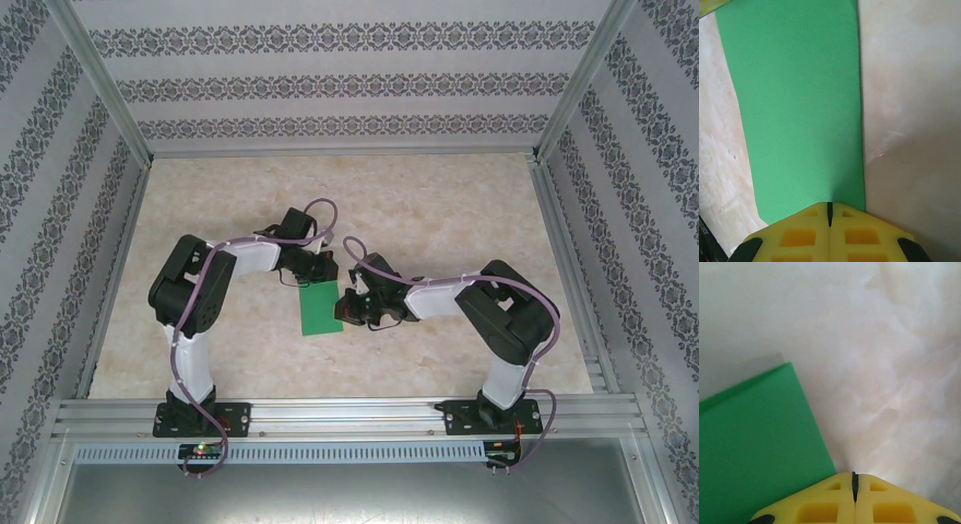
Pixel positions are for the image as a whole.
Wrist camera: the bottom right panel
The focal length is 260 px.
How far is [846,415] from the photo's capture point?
91 mm

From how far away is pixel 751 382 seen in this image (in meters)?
0.068

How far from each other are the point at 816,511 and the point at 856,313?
6.2 cm

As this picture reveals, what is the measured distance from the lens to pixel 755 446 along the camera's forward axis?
0.221ft

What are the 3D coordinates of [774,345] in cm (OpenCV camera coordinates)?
(-1.5, -1.3, 7.3)

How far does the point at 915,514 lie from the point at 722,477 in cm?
4.8

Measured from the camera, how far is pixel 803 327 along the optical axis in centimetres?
7.7

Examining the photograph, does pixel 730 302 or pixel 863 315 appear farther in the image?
pixel 863 315

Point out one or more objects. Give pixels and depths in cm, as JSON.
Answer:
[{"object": "sheet", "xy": [725, 463], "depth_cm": 6.4}]

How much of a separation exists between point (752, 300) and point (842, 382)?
3.7cm

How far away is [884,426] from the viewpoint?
10.2 cm

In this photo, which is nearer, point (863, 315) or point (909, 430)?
point (863, 315)

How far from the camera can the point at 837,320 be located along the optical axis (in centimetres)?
8.2

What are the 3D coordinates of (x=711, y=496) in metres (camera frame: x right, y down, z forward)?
(-0.027, 0.024, 0.063)

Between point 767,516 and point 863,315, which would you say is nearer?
point 767,516

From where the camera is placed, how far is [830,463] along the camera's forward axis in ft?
0.277

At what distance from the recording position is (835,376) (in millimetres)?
86

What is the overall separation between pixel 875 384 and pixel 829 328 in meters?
0.028
